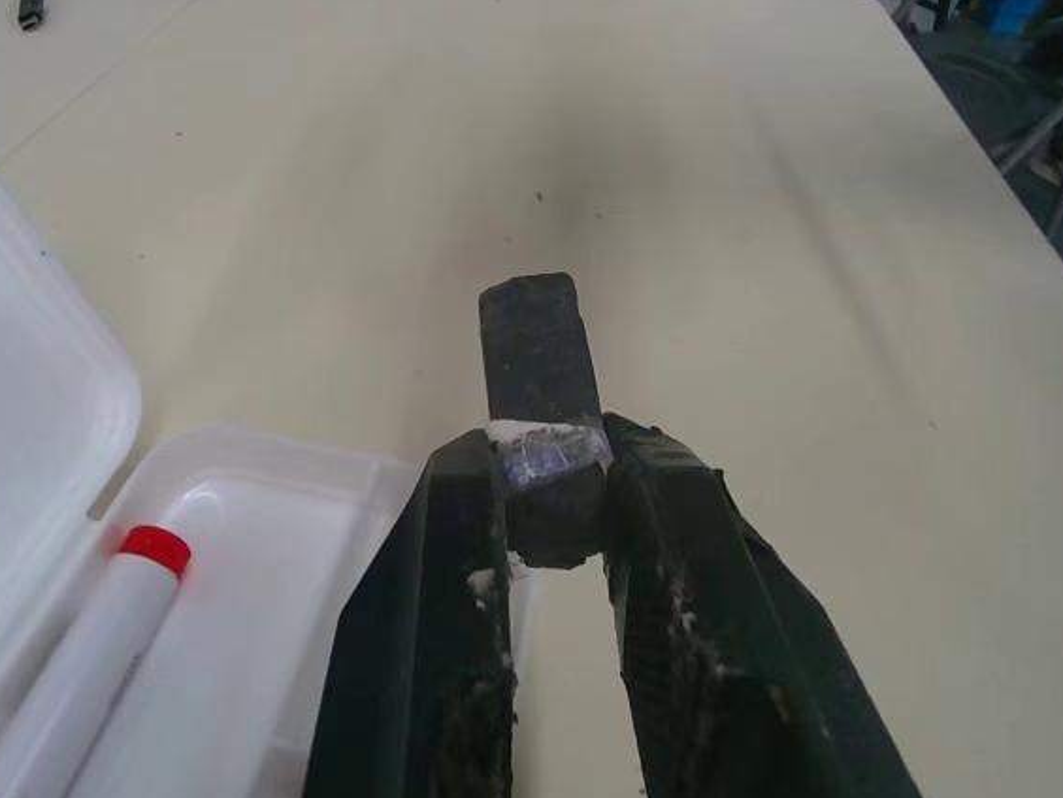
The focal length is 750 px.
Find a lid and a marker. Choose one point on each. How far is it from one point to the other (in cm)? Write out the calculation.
Lid: at (12, 393), depth ≈ 14.1 cm
Marker: at (25, 776), depth ≈ 12.2 cm
Gap in the image plane ≈ 6.5 cm
Depth gap = 14.1 - 12.2 = 1.9 cm
Straight-line distance = √(gap in the image plane² + depth gap²) = √(6.5² + 1.9²) = 6.8 cm
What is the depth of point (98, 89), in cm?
32.2
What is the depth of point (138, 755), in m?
0.133
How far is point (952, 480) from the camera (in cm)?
19.7
